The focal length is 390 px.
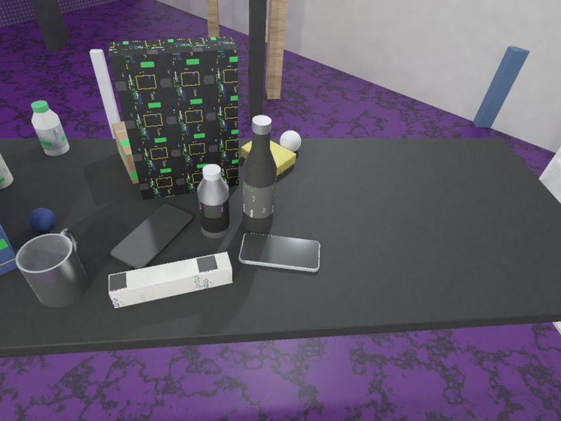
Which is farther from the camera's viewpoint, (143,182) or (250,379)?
(250,379)

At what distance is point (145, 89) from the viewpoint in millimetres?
644

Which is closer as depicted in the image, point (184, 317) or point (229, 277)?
point (184, 317)

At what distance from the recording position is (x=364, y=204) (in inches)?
32.95

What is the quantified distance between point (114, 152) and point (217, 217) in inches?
14.64

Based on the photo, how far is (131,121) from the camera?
67.4 centimetres

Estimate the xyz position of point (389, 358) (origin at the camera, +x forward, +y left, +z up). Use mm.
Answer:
(1417, -397, -537)

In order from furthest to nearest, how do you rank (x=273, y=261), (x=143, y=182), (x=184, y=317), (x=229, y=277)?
(x=143, y=182)
(x=273, y=261)
(x=229, y=277)
(x=184, y=317)

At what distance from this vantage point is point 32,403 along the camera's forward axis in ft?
4.026

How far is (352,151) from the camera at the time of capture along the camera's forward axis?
0.977m

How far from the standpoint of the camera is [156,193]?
79.7cm

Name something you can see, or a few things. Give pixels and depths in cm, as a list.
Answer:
- phone (280, 252): 71.5 cm
- bottle (214, 203): 67.6 cm
- mug (59, 278): 57.6 cm
- box (169, 279): 61.6 cm

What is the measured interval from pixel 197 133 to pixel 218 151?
60 millimetres

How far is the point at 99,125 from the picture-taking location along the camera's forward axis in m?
2.358

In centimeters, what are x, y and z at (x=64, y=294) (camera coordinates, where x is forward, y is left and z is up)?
(60.1, 33.3, -12.9)

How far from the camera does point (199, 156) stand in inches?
30.18

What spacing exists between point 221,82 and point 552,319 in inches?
27.99

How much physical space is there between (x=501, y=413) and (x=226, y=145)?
1.285 m
